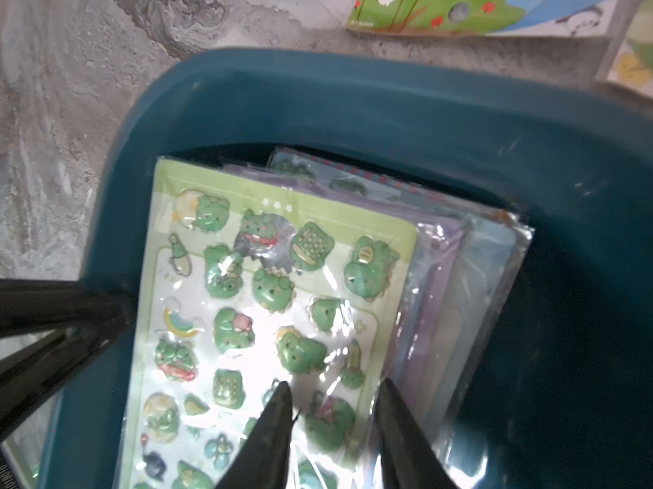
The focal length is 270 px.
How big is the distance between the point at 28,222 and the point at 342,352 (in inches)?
13.31

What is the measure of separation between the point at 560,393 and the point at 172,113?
161 mm

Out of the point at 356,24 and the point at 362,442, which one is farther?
the point at 356,24

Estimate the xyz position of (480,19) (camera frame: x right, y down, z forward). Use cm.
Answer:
(6.0, -8.1, 10.2)

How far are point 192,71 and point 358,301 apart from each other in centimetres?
8.3

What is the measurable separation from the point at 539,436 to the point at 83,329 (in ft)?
0.531

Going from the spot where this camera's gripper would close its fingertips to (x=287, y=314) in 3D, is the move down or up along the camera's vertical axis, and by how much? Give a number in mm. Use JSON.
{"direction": "up", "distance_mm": 28}

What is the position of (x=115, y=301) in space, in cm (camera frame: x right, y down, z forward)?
(-7.9, 2.0, 10.7)

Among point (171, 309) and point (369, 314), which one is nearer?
point (369, 314)

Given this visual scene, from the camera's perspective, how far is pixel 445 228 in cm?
8.2

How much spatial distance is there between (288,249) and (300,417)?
0.178 feet

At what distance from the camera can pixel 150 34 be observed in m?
0.192

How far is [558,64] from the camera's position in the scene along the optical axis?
0.303 ft

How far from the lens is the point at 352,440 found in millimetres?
92

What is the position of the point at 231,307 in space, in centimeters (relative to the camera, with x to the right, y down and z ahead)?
(-3.4, 2.1, 10.0)

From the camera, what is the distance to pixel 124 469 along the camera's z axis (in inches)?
4.78

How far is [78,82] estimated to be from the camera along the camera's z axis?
0.762ft

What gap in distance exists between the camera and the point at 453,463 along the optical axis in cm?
10.8

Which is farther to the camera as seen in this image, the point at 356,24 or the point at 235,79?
the point at 356,24

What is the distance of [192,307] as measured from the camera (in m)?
0.104

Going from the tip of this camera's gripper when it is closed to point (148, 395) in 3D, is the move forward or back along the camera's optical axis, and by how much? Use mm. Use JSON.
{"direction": "forward", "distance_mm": 18}

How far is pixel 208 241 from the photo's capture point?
0.100 m

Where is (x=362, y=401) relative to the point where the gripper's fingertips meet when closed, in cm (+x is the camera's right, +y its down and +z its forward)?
(0.7, -0.2, -0.6)

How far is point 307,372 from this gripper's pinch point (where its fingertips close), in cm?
1.4
